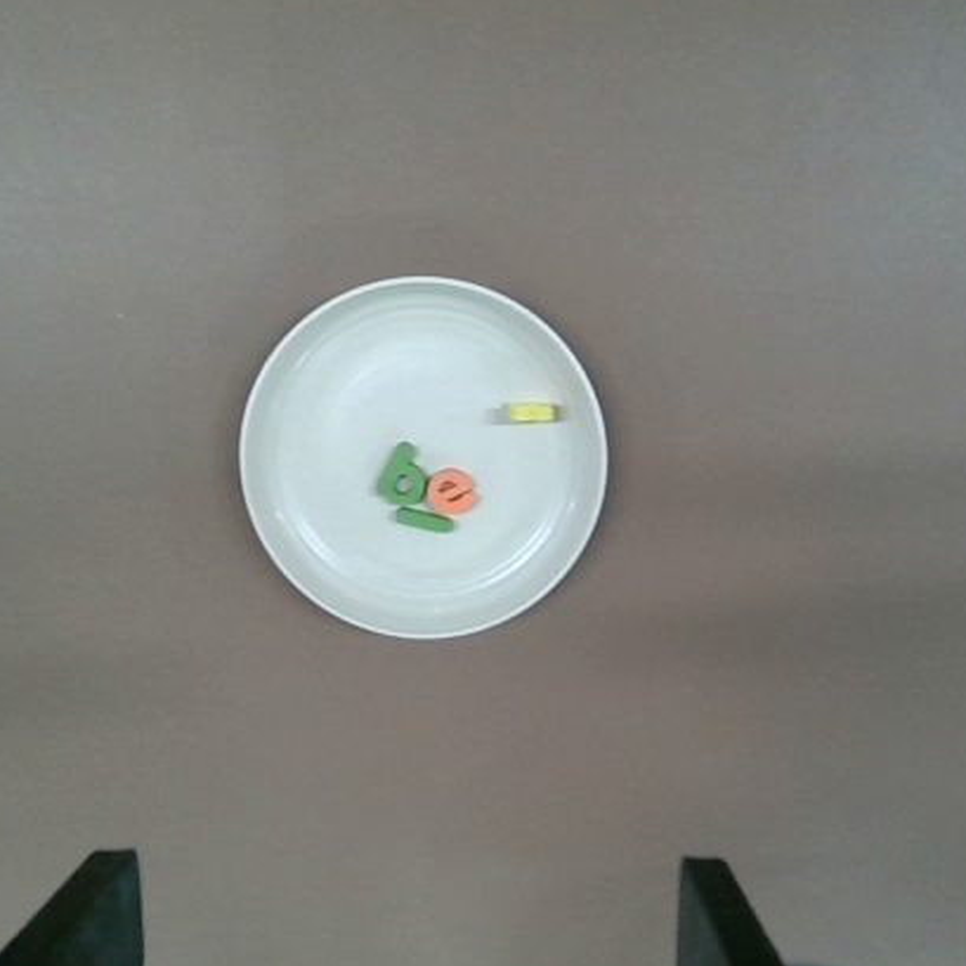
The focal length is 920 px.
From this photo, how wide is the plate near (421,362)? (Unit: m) 0.198 metres
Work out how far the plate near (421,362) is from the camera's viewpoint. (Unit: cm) 49.7 centimetres
